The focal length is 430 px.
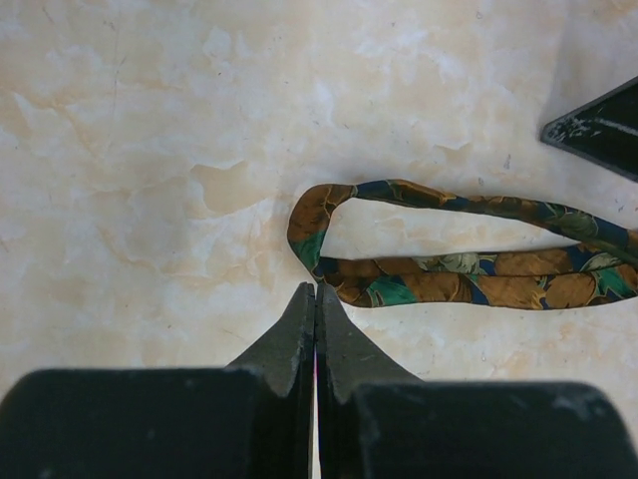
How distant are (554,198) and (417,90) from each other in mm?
129

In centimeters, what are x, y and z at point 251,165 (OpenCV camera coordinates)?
(-3.8, -4.2, 24.3)

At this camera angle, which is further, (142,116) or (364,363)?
(142,116)

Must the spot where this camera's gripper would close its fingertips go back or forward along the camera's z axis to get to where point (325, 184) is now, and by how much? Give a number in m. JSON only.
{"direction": "forward", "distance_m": 0.106}

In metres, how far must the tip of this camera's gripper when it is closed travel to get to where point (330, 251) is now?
0.11

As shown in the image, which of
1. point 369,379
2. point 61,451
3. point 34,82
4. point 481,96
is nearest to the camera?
point 61,451

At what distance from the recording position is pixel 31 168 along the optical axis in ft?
0.69

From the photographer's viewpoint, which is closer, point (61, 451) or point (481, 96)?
point (61, 451)

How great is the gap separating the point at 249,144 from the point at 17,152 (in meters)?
0.12

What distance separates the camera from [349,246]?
10.32 inches

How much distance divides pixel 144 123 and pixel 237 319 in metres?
0.12

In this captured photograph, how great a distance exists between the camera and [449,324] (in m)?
0.28

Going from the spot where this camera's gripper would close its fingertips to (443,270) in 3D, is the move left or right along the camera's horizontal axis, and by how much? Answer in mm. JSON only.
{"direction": "right", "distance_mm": 80}

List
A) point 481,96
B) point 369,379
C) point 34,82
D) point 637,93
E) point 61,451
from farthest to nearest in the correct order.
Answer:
point 481,96 → point 637,93 → point 34,82 → point 369,379 → point 61,451

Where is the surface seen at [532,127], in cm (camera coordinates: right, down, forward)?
(14.8, -7.8, 29.8)

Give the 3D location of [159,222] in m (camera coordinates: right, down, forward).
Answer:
(-0.085, -0.009, 0.230)

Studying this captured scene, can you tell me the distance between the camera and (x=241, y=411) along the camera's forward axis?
0.03 m

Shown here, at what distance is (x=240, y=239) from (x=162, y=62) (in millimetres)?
104

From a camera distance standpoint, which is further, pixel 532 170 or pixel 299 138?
pixel 532 170

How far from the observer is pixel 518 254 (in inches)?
11.66

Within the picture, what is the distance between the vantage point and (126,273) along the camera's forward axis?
0.742ft

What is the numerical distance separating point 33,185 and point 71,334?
0.256 feet

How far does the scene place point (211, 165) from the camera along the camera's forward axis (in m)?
0.24

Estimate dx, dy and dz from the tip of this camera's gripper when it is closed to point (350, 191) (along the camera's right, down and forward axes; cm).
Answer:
(2.0, -4.8, 10.7)

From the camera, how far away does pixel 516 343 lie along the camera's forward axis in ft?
0.99

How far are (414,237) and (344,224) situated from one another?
4.8 cm

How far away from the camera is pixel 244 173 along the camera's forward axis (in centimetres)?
24.3
